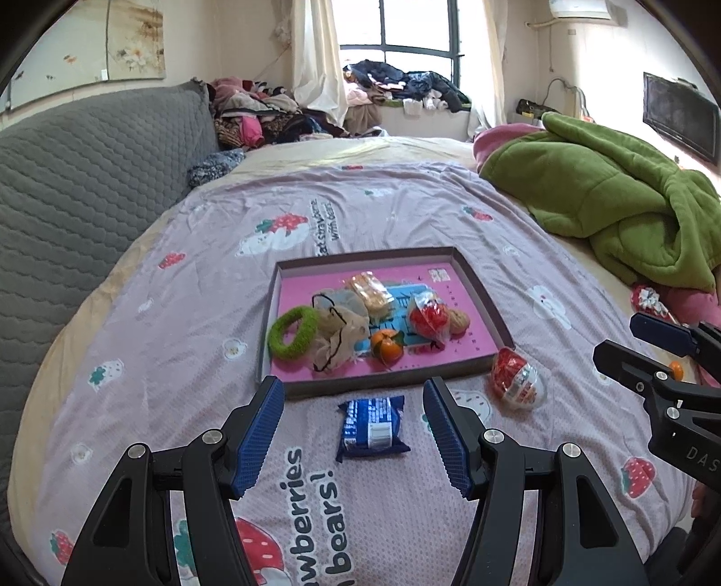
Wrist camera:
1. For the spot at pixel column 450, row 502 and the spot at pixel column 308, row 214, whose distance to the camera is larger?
The spot at pixel column 308, row 214.
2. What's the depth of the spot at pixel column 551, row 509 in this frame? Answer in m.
~0.049 m.
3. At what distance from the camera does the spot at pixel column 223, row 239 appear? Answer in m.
~0.543 m.
